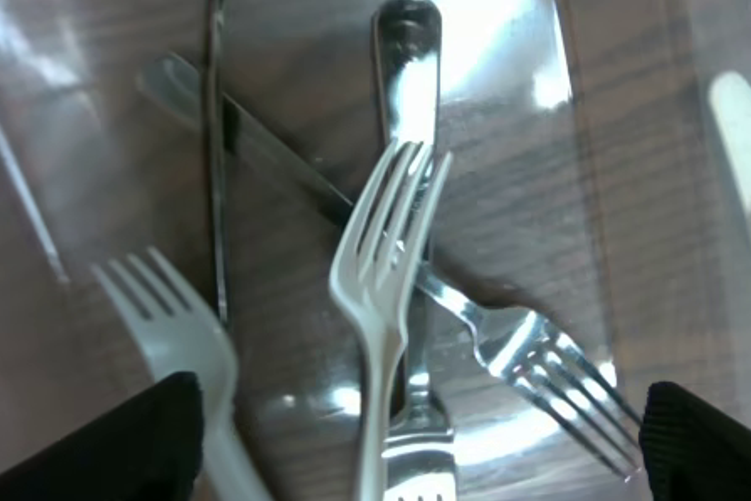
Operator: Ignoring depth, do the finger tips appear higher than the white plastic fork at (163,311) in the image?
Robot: no
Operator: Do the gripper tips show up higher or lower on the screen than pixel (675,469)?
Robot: higher
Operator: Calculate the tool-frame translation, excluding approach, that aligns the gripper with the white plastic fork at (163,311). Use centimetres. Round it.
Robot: left: 8; down: 3
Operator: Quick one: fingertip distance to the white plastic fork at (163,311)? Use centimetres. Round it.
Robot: 11
